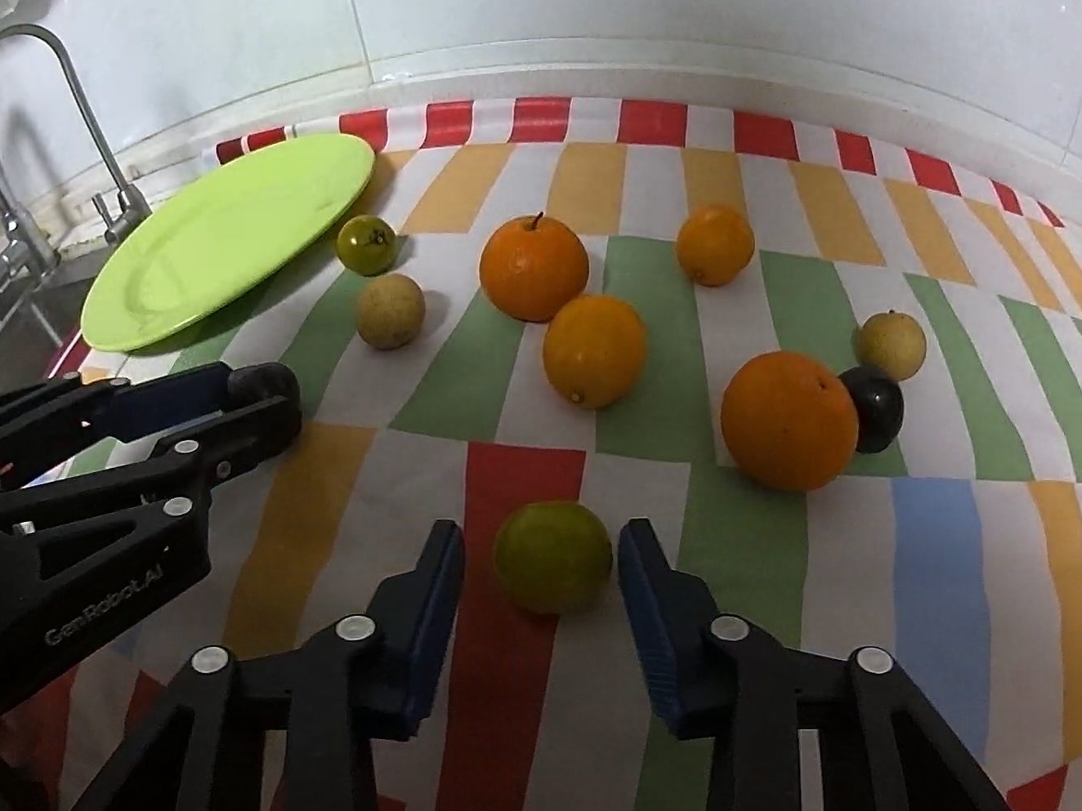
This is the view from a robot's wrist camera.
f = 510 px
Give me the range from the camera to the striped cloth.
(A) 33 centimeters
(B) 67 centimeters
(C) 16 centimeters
(C)
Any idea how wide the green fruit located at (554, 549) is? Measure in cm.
3 centimeters
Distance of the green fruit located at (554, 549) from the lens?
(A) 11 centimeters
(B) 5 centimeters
(A)
